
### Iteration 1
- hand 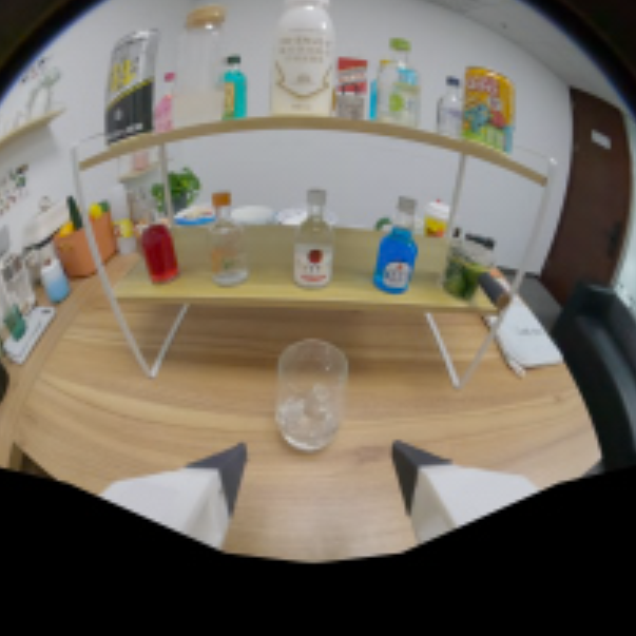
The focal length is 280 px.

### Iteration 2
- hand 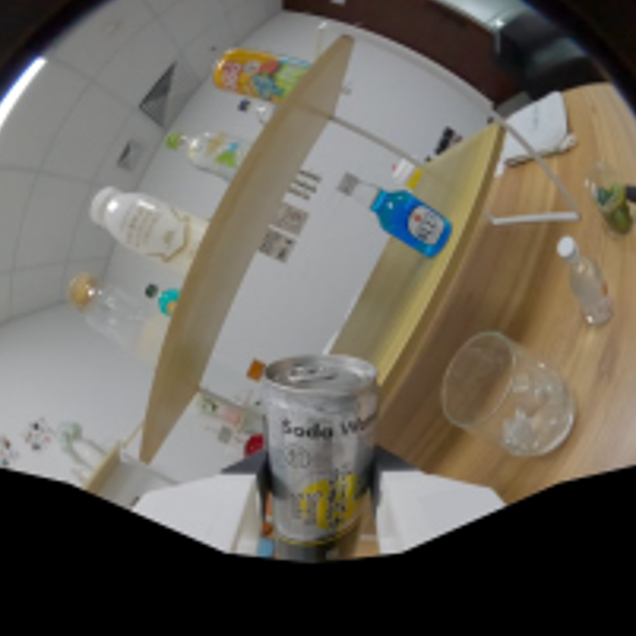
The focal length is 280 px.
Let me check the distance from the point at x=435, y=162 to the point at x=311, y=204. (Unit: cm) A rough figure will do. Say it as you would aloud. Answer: One hundred seventy-two centimetres.
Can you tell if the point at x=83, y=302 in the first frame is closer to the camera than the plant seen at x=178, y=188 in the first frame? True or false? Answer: True.
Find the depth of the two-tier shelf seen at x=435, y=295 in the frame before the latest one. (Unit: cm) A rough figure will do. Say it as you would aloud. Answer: Twenty-nine centimetres.
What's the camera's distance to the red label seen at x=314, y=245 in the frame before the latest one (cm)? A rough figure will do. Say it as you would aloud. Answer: Twenty-five centimetres.
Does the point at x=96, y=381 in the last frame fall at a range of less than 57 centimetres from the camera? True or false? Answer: False.
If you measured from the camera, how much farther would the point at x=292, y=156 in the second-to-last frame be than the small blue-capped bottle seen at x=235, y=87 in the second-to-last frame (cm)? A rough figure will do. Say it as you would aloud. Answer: One hundred fifty centimetres.
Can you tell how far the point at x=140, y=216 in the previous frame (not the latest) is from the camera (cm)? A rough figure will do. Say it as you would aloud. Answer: Sixty centimetres.
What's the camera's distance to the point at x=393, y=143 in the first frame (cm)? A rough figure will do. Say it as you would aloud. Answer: One hundred sixty-six centimetres.
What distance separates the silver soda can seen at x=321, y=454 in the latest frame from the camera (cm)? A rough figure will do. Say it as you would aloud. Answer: Ten centimetres.
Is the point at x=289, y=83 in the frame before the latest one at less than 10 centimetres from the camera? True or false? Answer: False.
